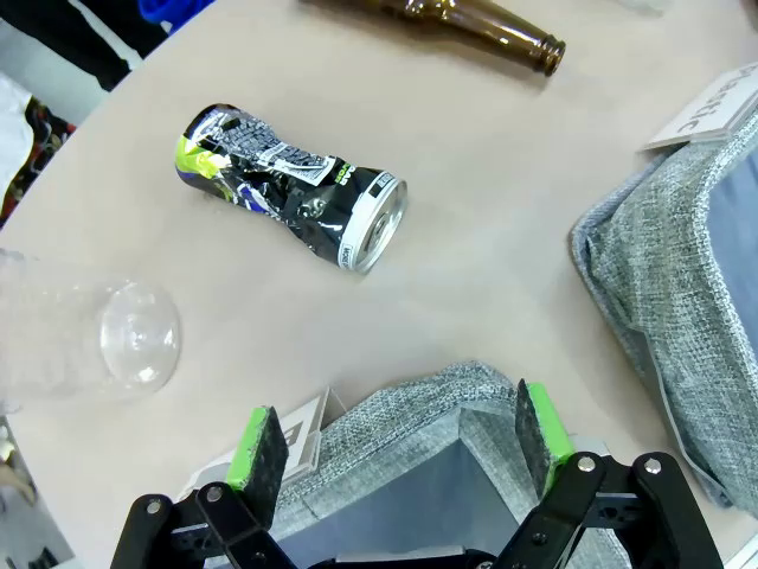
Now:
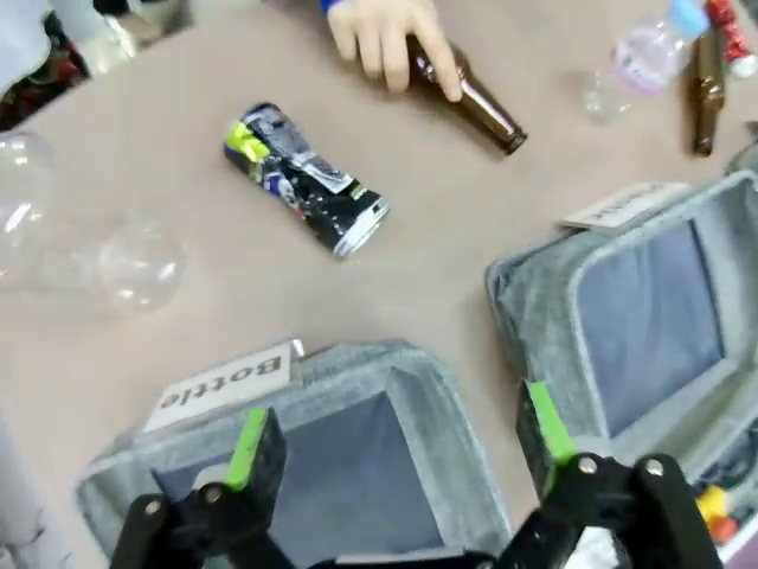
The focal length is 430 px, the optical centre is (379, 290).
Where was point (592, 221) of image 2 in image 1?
[688, 130]
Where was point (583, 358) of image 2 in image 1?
[740, 341]
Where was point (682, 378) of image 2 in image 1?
out of view
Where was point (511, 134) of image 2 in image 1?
[539, 46]
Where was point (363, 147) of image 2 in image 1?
[359, 122]
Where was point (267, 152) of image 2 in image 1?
[223, 162]
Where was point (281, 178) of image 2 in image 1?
[249, 188]
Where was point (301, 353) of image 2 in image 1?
[338, 408]
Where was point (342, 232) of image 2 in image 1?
[339, 236]
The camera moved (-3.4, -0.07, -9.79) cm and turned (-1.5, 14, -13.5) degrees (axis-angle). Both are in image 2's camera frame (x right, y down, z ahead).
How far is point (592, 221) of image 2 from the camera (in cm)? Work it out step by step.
Same point in image 1: (688, 130)
Lens distortion: too large to triangulate
Depth by eye ≈ 31.6 cm
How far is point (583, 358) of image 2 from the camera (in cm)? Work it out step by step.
Same point in image 1: (740, 341)
Lens distortion: too large to triangulate
Depth by eye ≈ 23.5 cm
